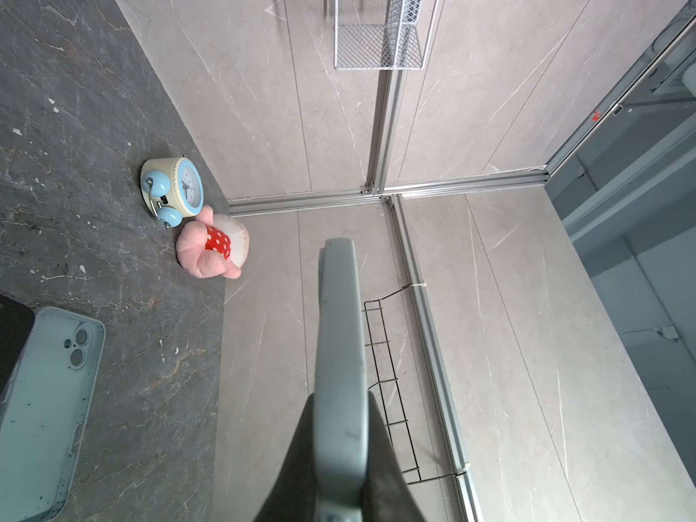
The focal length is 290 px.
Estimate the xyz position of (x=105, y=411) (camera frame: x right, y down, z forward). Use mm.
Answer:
(-255, 147, 310)

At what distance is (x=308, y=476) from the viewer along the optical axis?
63 millimetres

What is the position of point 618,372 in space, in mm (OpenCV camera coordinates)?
(624, 238, 697)

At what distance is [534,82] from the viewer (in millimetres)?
614

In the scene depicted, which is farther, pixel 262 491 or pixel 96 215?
pixel 262 491

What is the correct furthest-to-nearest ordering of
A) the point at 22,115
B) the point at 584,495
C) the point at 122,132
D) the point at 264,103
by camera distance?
the point at 584,495, the point at 264,103, the point at 122,132, the point at 22,115

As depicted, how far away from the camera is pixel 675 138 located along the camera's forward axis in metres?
1.827

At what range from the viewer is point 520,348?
0.712m

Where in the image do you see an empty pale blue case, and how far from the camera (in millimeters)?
(38, 407), 237 millimeters

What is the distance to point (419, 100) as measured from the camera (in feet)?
2.007

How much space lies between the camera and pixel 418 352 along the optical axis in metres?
0.699

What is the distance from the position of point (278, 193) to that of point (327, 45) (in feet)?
1.323

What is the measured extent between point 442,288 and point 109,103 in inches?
28.55

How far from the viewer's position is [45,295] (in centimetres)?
25.0

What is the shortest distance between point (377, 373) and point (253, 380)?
0.282 meters

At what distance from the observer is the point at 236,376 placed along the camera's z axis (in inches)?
26.44

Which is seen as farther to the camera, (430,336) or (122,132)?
(430,336)

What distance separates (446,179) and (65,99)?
827mm
